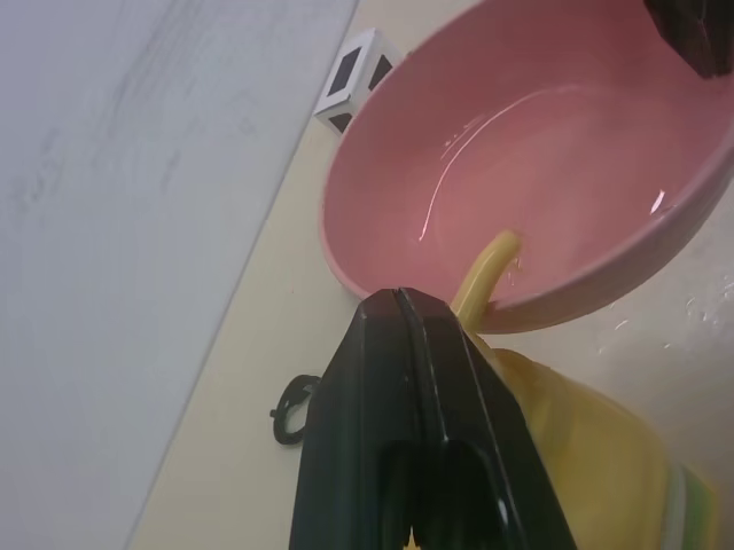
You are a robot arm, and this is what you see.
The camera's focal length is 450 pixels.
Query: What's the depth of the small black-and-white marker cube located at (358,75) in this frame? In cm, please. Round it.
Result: 49 cm
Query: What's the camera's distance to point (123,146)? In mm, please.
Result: 537 mm
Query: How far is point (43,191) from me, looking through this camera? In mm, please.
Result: 493 mm
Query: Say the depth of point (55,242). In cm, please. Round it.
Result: 50 cm
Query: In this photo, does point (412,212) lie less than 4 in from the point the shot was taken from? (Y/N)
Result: N
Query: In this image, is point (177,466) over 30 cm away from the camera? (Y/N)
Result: Y
